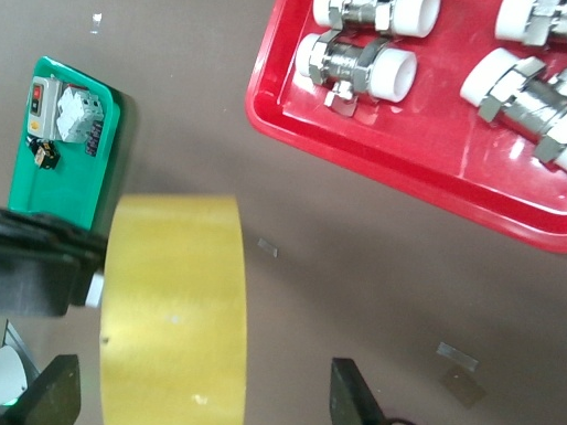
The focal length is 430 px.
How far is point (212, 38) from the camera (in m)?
0.524
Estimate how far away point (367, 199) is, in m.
0.403
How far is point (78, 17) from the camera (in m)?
0.714
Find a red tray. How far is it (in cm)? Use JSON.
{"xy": [427, 146], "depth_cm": 36.5}
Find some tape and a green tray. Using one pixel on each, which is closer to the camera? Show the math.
Tape: at (174, 315), depth ≈ 15.4 cm
Green tray: at (64, 192), depth ≈ 74.3 cm
Depths: 15.4 < 74.3
Closer: tape
